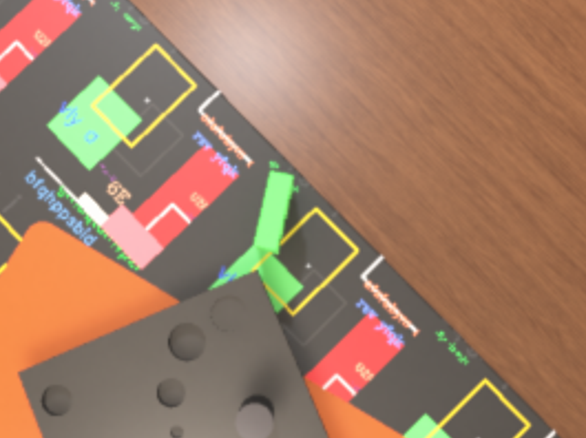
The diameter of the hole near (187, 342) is 3.0 centimetres.
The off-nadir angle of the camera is 5 degrees.
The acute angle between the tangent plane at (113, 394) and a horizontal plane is 0 degrees.
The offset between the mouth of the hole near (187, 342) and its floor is 1.2 centimetres.
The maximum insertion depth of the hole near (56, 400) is 0.9 centimetres.
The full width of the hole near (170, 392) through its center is 2.3 centimetres.
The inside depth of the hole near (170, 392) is 1.2 centimetres.
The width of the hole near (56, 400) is 2.5 centimetres.
